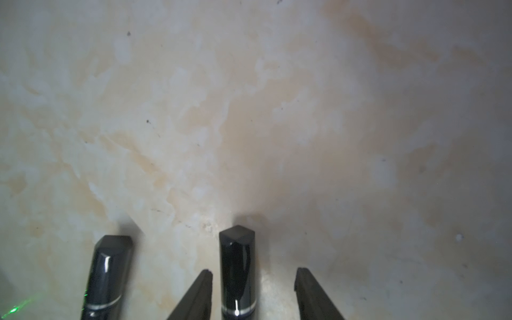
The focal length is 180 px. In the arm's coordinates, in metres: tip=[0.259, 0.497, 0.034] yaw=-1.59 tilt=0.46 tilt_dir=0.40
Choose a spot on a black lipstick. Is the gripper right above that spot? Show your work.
Black lipstick: pixel (237, 271)
Spot straight below the gripper: (255, 270)
Gap right in the image ~ -0.008 m
Gap up in the image ~ 0.002 m
Image right, in the arm's axes = (cos(yaw), sin(yaw)) = (cos(-1.59), sin(-1.59)) = (-0.019, -1.000)
Image up, in the arm's axes = (-sin(yaw), cos(yaw)) = (1.000, -0.019)
Move = gap right * image right + gap up * image up = -0.008 * (-0.019, -1.000) + 0.002 * (1.000, -0.019) = (0.002, 0.008) m
Target = tip + move = (0.259, 0.497) + (0.002, 0.008) = (0.261, 0.505) m
Distance to move = sqrt(0.002**2 + 0.008**2) = 0.008 m
Lined up (within 0.02 m)? 0.008 < 0.02, so yes
